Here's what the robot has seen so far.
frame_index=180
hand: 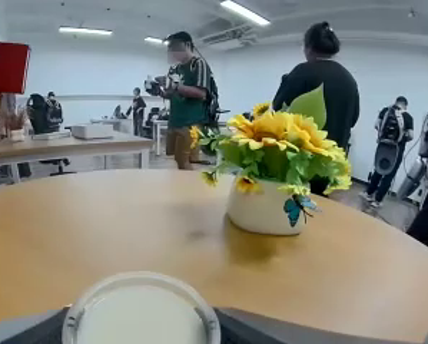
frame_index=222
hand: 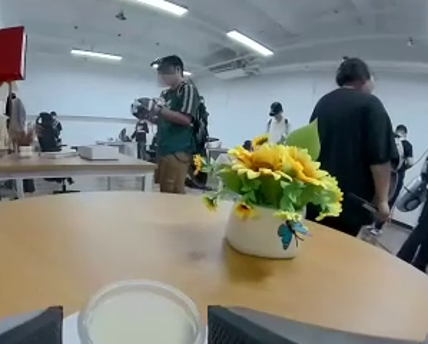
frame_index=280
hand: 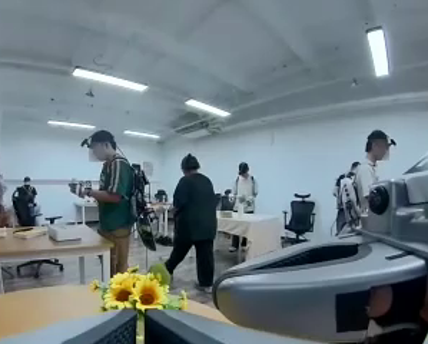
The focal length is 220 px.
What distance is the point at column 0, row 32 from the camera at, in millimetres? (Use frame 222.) I'd say 371mm.
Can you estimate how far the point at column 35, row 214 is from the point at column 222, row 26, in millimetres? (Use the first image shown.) That's roughly 6055mm.
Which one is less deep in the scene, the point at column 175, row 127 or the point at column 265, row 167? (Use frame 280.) The point at column 265, row 167 is closer.
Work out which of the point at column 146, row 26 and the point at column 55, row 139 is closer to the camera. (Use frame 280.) The point at column 146, row 26 is closest.
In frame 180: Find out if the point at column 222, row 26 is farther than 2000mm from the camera Yep
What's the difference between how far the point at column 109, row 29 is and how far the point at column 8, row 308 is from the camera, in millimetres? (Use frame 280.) Looks like 2342mm.
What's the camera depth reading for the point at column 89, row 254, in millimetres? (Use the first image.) 195mm or so.
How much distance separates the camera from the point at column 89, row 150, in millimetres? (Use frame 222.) 1189mm, roughly.
